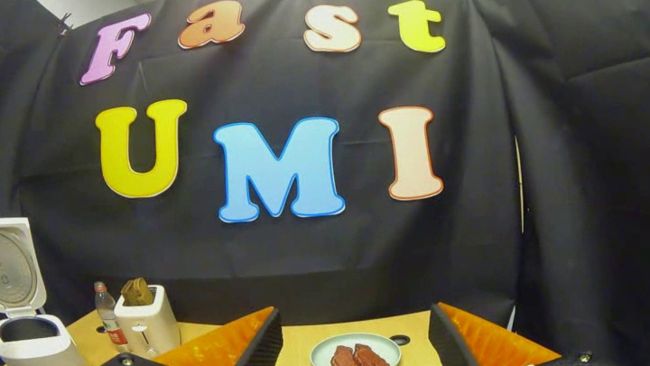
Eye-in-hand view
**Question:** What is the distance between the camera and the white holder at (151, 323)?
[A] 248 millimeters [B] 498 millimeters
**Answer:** B

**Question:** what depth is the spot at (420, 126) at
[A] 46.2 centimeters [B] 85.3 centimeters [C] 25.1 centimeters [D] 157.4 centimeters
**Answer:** B

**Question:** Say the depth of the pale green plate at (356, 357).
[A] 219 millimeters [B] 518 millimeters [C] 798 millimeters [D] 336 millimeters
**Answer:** B

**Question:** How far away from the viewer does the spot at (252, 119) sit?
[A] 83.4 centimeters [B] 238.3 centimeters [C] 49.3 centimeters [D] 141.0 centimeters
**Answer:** A

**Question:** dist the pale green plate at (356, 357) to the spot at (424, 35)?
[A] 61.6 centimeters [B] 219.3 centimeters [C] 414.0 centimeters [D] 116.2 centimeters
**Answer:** D

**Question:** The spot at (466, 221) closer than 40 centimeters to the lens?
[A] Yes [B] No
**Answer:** B

